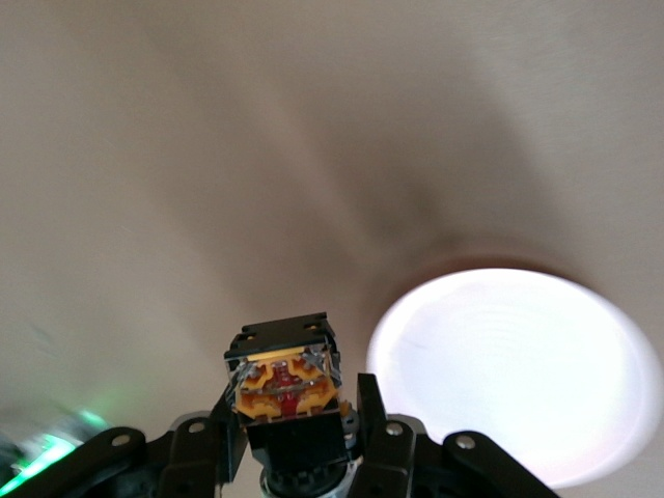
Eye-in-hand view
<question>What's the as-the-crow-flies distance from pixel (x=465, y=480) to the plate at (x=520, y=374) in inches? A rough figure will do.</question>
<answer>around 9 inches</answer>
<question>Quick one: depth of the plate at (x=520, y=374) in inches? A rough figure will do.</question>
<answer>around 11 inches</answer>
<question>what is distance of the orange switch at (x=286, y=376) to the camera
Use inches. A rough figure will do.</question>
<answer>around 5 inches</answer>
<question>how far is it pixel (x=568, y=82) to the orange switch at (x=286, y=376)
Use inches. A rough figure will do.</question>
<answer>around 9 inches</answer>
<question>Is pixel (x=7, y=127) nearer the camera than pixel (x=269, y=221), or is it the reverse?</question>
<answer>pixel (x=269, y=221)</answer>
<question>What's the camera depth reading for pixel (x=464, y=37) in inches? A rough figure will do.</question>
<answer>around 9 inches</answer>
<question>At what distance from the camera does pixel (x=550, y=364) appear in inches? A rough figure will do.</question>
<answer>around 11 inches</answer>
